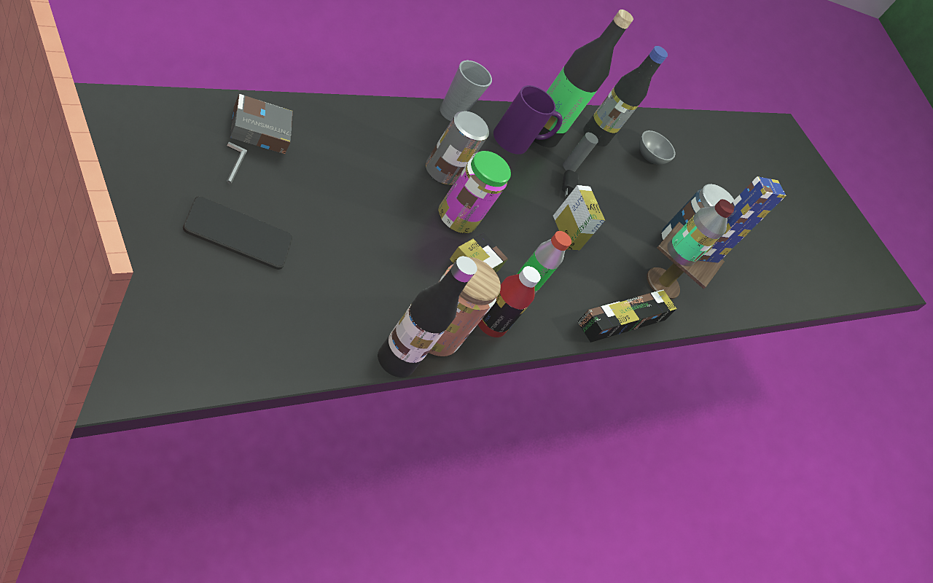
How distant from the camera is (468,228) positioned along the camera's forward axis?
68.34 inches

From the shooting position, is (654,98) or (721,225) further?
(654,98)

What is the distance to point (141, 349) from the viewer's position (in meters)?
1.337

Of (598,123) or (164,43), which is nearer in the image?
(598,123)

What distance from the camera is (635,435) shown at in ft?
9.036

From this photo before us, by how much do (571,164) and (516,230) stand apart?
239 millimetres

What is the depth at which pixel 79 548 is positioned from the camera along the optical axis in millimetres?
1921

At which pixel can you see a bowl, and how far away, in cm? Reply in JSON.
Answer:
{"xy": [656, 148], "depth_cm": 217.0}

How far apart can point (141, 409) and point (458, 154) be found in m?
0.709

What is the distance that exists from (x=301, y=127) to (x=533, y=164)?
0.464m

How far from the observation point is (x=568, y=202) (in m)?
1.851

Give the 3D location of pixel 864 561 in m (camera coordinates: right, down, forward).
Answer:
(1.097, 0.744, 2.868)

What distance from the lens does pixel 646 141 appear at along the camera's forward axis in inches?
85.11

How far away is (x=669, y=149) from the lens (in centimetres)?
215.9

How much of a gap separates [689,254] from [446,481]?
2.902 ft

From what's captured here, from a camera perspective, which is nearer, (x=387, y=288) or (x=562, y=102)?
(x=387, y=288)

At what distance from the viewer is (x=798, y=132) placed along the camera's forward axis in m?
2.524

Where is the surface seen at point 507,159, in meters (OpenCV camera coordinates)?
(0.076, -0.245, 1.931)
